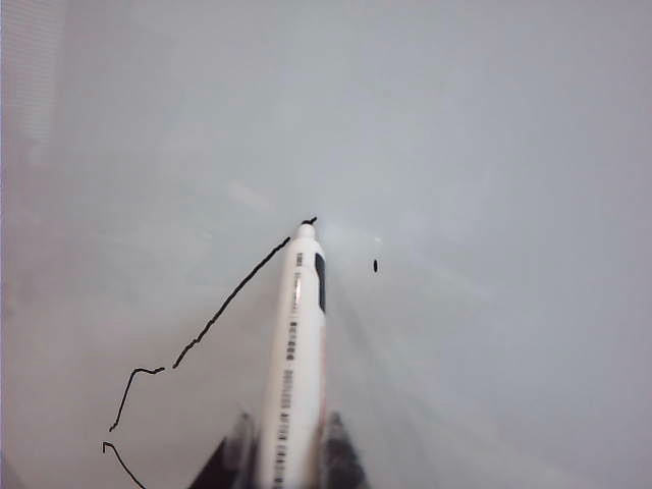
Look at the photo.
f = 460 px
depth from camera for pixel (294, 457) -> Pixel (294, 457) sits about 3.2 inches away.
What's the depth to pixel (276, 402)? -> Pixel (276, 402) sits about 3.6 inches away.
